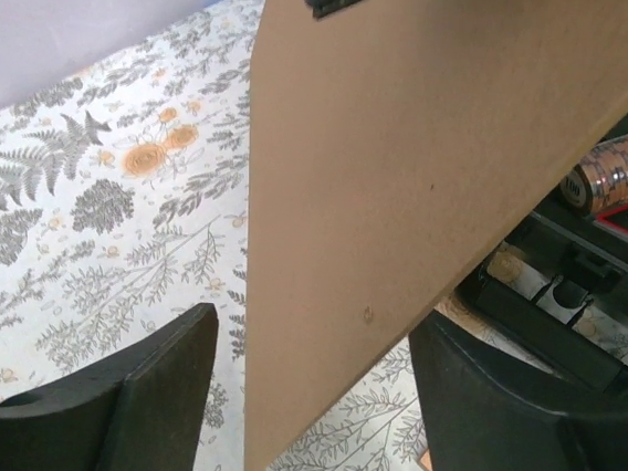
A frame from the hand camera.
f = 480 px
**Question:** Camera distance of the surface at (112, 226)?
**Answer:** Maybe 41 centimeters.

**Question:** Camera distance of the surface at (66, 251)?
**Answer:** Maybe 40 centimeters.

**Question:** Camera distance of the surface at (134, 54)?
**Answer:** Maybe 54 centimeters.

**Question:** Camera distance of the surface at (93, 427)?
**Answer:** Maybe 7 centimeters.

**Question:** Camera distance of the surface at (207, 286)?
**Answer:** Maybe 36 centimeters.

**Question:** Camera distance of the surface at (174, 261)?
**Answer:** Maybe 38 centimeters.

